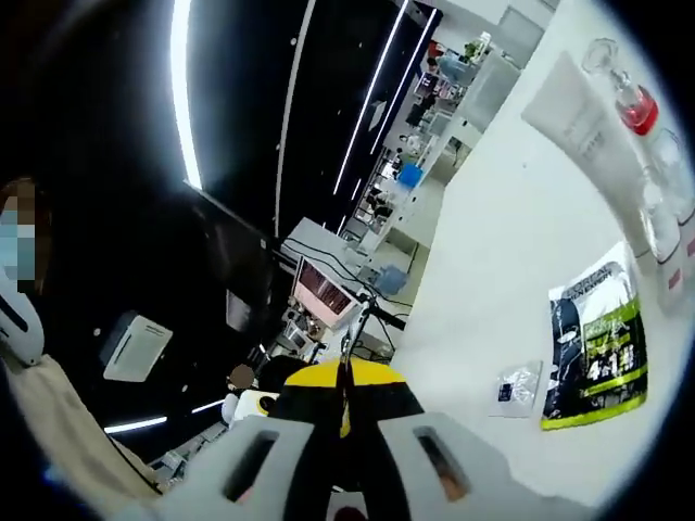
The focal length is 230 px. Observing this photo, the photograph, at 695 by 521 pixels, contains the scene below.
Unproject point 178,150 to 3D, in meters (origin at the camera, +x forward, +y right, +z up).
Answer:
(1.330, -1.358, 0.890)

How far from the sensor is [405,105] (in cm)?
467.7

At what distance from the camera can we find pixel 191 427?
11.479 feet

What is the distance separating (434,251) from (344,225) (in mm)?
5051

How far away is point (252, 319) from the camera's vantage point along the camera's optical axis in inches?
57.29

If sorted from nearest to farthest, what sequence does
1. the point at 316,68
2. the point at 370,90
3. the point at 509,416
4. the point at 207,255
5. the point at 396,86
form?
the point at 509,416
the point at 207,255
the point at 316,68
the point at 370,90
the point at 396,86

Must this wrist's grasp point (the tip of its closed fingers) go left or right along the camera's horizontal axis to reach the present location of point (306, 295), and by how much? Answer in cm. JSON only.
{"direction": "left", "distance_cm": 15.5}

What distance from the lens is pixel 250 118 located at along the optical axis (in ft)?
6.718

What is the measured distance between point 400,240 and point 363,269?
0.830 m

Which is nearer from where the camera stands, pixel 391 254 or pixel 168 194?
pixel 168 194

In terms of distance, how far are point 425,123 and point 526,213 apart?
5190 mm

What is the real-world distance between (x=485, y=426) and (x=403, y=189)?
9.560 feet

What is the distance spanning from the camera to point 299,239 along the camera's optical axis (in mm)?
4865

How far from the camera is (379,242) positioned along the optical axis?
3477 millimetres

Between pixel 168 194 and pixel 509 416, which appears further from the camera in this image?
pixel 168 194

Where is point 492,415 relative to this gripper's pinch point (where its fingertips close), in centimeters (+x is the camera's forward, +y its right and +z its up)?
(4.7, 15.7, -12.4)

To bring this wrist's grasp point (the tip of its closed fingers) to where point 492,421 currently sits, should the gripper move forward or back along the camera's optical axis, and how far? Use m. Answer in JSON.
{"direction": "forward", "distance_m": 0.040}

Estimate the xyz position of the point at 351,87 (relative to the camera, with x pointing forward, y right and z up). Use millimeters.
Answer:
(3291, 104, 3134)

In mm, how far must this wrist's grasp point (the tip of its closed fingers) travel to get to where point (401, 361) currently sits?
453

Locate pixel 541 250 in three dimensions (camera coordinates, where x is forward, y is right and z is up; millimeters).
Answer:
(240, 283, 13)

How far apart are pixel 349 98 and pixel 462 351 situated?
4489 millimetres

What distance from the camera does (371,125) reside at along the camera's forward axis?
508.0 centimetres

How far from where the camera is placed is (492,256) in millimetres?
375

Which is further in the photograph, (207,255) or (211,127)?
(211,127)

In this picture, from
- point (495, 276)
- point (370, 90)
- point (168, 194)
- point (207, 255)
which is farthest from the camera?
point (370, 90)

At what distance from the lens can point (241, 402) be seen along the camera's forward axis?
0.637 ft

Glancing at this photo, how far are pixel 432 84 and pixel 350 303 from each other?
4.740 m
